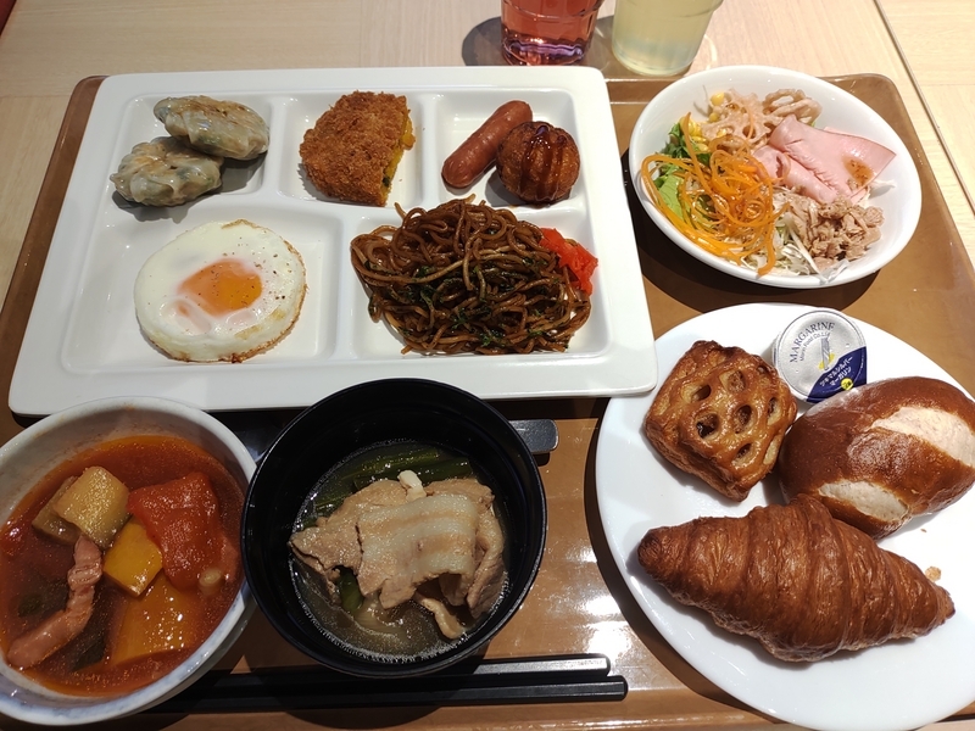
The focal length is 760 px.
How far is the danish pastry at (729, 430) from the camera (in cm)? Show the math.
Endpoints: (662, 383), (779, 453)
Actual size ≈ 6.1 cm
Size in pixels = √((779 - 662)² + (453 - 383)²) = 136 px
Distance from the camera = focal length × actual size / size in pixels = 760 × 6.1 / 136 = 34.1 cm
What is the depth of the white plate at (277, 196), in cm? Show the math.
Endpoints: (28, 313), (647, 297)
Actual size ≈ 33.0 cm
Size in pixels = √((647 - 28)² + (313 - 297)²) = 619 px
Distance from the camera = focal length × actual size / size in pixels = 760 × 33.0 / 619 = 40.5 cm
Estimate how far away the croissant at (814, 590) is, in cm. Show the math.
Endpoints: (638, 546), (954, 612)
Actual size ≈ 13.0 cm
Size in pixels = √((954 - 638)² + (612 - 546)²) = 323 px
Distance from the camera = focal length × actual size / size in pixels = 760 × 13.0 / 323 = 30.6 cm
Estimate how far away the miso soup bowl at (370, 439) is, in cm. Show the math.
Endpoints: (242, 528), (546, 528)
Actual size ≈ 12.3 cm
Size in pixels = 546 - 242 = 304 px
Distance from the camera = focal length × actual size / size in pixels = 760 × 12.3 / 304 = 30.8 cm
